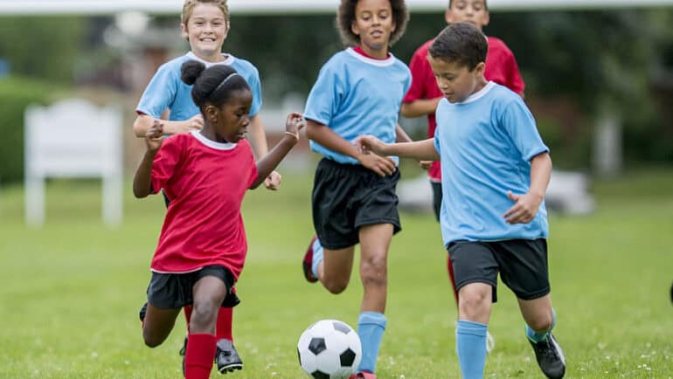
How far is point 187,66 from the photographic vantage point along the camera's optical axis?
9.74 meters

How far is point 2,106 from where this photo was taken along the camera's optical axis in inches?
1933

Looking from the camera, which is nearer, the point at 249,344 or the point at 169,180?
the point at 169,180

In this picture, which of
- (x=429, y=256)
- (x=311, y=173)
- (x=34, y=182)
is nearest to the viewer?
(x=429, y=256)

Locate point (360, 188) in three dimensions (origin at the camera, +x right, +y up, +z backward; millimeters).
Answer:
(133, 7, -11375)

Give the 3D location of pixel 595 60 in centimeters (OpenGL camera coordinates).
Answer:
(620, 308, -4934)

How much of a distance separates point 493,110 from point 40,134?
29.8m

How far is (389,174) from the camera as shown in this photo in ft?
37.0

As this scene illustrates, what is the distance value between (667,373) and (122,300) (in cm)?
1060

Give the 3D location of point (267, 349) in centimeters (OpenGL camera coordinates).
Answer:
(-46, -105, -1352)

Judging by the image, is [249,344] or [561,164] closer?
[249,344]

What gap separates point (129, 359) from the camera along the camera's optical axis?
1280cm

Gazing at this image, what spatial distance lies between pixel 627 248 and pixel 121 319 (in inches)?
555

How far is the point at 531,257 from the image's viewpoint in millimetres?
9602

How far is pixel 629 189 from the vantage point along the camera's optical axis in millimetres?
57656

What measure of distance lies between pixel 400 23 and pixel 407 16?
7cm

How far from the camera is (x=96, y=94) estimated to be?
60.8 metres

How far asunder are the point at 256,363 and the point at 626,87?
39.0 m

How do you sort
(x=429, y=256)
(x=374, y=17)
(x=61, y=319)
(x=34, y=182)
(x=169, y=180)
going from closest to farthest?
(x=169, y=180)
(x=374, y=17)
(x=61, y=319)
(x=429, y=256)
(x=34, y=182)

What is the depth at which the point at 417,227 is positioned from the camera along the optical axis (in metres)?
38.8

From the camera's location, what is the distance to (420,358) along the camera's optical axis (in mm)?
12570

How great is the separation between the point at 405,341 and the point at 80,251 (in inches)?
678

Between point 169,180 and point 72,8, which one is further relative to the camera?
point 72,8
